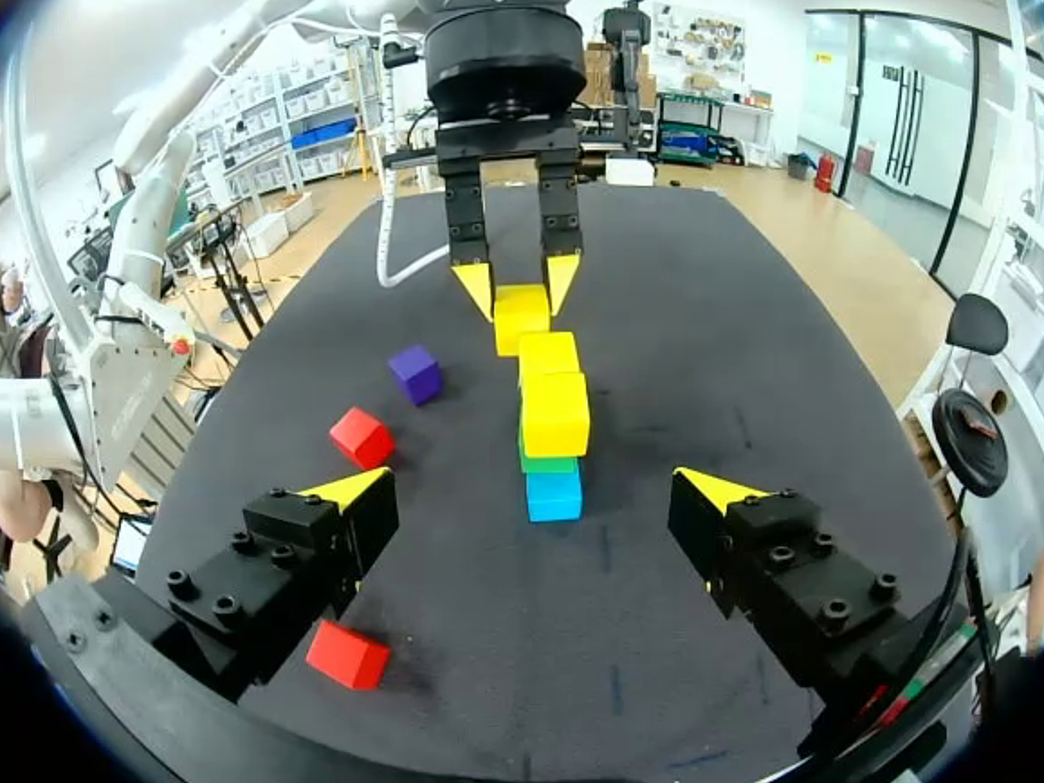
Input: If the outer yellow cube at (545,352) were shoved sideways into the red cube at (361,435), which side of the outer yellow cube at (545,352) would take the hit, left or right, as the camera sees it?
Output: left
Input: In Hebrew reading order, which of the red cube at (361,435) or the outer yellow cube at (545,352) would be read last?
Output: the red cube
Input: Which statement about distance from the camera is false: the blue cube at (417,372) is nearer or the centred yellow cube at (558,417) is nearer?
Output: the blue cube is nearer
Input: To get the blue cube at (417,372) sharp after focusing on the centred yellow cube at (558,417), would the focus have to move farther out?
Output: yes
